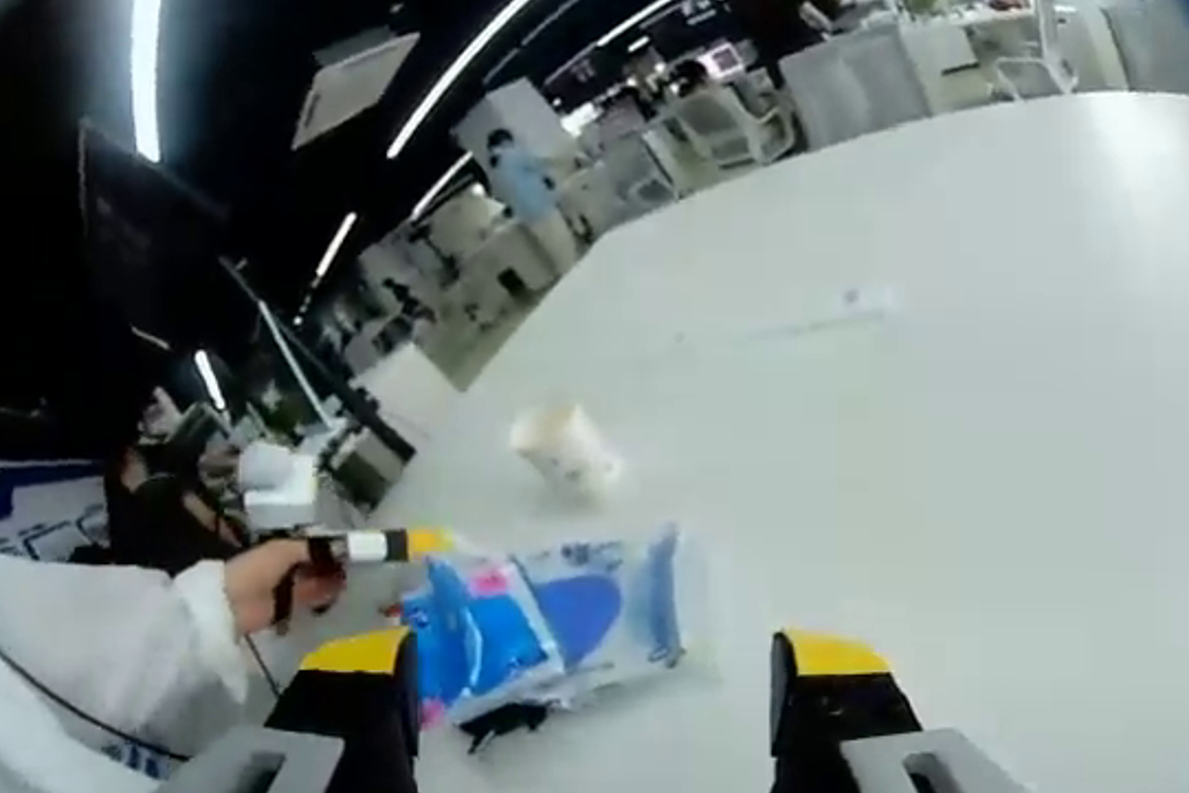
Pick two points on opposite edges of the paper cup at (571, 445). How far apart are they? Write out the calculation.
Real size: about 5.7 cm
Edges: (543, 474), (593, 424)
Size in the image = sqrt((593 - 543)^2 + (474 - 424)^2) = 71 px
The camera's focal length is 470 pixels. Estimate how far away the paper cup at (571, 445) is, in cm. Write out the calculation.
Distance = focal length * real size / size in the image = 470 * 5.7 / 71 = 37.7 cm
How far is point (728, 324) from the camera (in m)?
0.468
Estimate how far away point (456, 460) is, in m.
0.673
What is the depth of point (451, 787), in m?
0.251
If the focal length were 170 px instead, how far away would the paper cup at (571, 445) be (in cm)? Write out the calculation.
Distance = focal length * real size / size in the image = 170 * 5.7 / 71 = 13.6 cm
